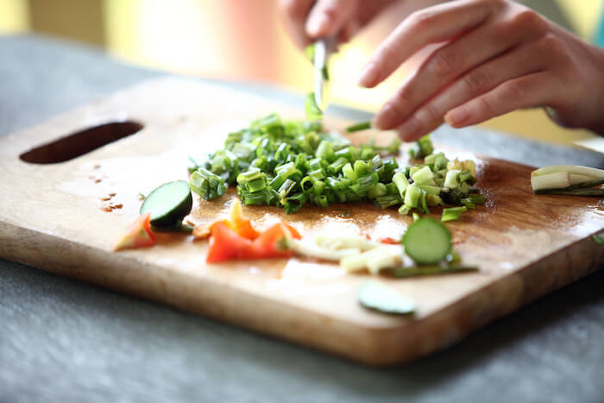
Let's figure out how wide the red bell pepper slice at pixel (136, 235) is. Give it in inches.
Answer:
0.6 inches
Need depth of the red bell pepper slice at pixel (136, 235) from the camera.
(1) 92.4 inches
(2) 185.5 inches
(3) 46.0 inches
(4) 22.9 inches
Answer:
4
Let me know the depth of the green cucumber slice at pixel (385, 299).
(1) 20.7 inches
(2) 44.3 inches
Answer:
1
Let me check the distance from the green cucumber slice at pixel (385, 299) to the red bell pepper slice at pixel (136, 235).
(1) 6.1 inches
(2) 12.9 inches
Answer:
1
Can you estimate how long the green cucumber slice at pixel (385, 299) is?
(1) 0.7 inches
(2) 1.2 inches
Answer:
2
